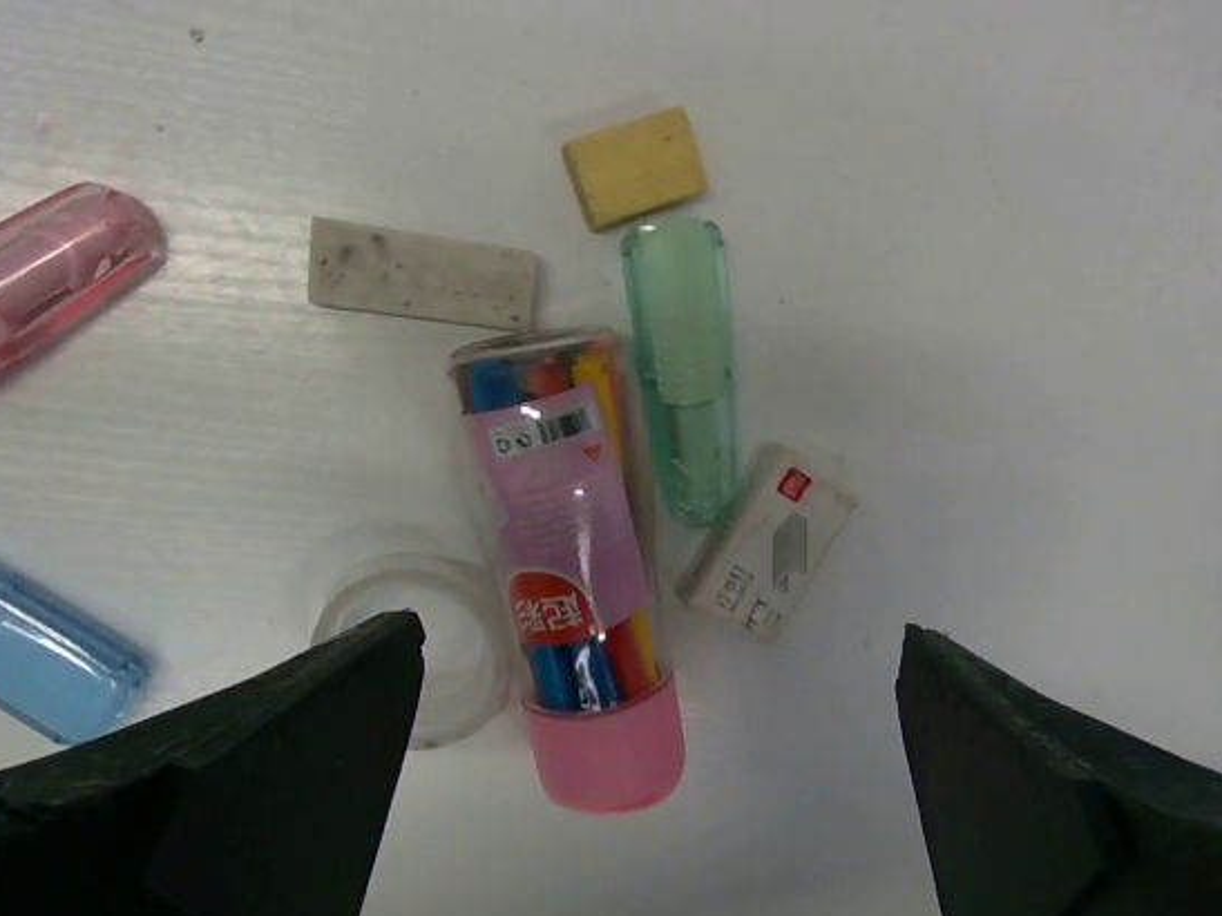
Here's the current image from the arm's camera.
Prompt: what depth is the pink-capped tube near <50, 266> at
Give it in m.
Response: Roughly 0.20 metres

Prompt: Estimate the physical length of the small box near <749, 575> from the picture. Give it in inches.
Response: Roughly 2 inches

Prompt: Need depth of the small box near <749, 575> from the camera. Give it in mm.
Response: Roughly 254 millimetres

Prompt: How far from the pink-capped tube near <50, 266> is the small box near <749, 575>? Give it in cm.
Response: Roughly 19 centimetres

